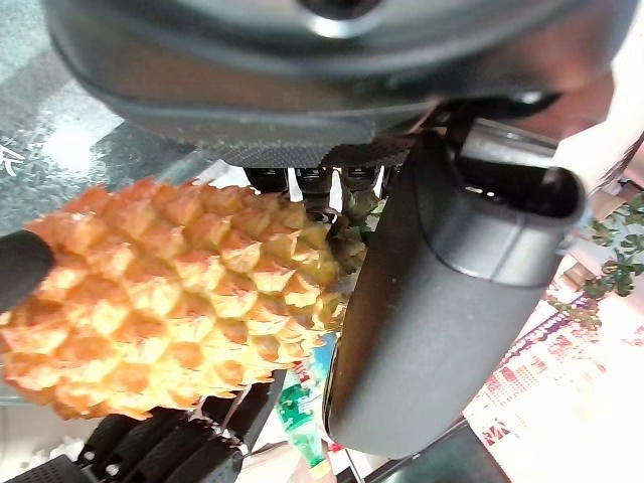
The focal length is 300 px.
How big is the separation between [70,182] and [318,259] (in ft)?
0.830

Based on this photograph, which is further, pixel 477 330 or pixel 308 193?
pixel 308 193

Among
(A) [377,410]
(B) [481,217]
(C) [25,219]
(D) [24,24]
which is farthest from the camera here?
(C) [25,219]

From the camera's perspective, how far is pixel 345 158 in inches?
3.32

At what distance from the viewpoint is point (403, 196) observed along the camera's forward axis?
2.48 inches

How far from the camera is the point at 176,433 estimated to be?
14.9 cm

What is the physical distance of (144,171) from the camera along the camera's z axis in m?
0.261

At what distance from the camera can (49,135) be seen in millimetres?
208

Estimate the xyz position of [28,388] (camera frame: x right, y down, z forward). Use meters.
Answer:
(-0.099, 0.044, 0.098)

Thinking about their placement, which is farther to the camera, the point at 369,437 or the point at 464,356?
the point at 369,437

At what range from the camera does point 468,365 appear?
0.068m

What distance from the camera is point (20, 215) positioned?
23.9 cm

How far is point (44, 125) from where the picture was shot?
7.96 inches

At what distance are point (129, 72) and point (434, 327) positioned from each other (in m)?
0.068

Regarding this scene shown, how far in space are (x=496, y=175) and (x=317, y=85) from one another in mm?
37

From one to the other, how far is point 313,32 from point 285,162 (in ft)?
0.153

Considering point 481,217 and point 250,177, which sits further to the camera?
point 250,177

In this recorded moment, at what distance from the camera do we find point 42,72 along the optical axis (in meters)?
0.180

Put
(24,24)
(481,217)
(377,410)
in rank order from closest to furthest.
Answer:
(481,217) < (377,410) < (24,24)

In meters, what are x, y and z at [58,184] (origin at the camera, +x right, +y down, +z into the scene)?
(-0.215, -0.054, 0.238)

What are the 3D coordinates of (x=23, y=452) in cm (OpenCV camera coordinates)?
(-54.6, 34.7, 52.3)

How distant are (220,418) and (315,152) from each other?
0.144 meters

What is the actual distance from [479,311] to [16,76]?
0.270m
